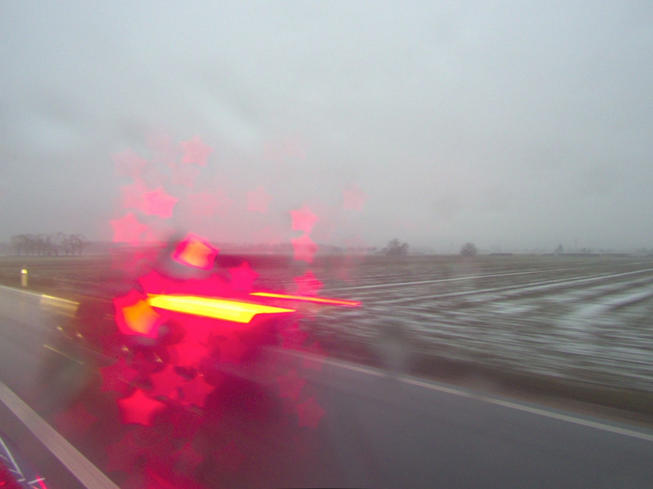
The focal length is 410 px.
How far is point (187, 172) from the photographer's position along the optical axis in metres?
3.16

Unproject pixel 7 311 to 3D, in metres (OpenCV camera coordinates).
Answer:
(-8.26, 1.69, 10.52)

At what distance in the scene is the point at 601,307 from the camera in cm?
1927

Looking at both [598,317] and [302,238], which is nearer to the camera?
[302,238]

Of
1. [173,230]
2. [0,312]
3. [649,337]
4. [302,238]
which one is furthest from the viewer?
[649,337]

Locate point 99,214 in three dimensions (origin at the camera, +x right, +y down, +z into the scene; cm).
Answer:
(-201, -26, 360)

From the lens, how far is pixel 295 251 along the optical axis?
3165mm

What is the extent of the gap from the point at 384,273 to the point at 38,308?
45.0 m

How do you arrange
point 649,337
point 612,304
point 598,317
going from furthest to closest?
point 612,304
point 598,317
point 649,337

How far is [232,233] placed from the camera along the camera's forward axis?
351 centimetres

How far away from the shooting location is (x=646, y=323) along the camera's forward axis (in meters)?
14.5

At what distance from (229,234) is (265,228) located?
32.9 inches

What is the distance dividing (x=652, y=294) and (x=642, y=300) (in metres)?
4.88

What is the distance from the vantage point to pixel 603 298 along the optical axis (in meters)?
23.4

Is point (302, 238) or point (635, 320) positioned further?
point (635, 320)

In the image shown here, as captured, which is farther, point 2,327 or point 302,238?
point 2,327

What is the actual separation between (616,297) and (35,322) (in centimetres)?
2763

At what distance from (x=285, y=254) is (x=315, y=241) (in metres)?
0.81

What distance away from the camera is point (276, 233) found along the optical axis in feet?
10.5

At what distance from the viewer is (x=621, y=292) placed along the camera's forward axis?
89.0 feet

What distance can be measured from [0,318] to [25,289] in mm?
12260

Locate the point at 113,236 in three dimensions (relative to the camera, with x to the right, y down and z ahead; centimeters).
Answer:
(-151, -6, 288)

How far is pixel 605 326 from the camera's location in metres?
14.1
